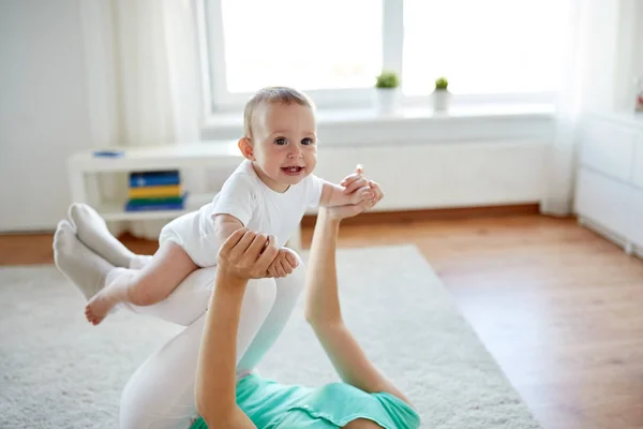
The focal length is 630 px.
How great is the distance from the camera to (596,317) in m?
2.38

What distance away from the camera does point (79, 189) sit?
2.94 metres

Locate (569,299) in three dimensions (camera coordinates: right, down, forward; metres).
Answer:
(1.00, 0.34, 2.54)

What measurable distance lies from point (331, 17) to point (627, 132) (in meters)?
1.67

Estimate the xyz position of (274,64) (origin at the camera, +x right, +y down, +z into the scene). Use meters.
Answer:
(-0.26, -0.85, 3.59)

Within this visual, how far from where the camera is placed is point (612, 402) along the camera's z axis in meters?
1.84

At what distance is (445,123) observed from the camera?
11.5 ft

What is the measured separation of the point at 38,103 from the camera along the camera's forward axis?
10.7ft

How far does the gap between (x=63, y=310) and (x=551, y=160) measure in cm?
262

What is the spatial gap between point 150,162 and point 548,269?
1.87 m

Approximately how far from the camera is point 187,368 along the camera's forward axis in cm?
119

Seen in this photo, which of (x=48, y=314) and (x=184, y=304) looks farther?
(x=48, y=314)

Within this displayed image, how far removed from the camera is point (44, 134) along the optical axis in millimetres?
3324

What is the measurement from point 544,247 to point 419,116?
0.96 meters

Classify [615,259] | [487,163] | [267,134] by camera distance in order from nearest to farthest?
[267,134]
[615,259]
[487,163]

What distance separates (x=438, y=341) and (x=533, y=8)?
2.29m

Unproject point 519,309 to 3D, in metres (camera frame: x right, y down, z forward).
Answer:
(0.77, 0.37, 2.47)

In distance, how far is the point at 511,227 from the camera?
346 cm

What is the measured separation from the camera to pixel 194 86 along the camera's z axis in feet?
10.6

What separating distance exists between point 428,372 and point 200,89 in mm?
2059

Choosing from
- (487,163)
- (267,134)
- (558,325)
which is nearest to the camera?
(267,134)

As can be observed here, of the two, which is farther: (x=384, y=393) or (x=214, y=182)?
(x=214, y=182)

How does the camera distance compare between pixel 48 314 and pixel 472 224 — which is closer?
pixel 48 314
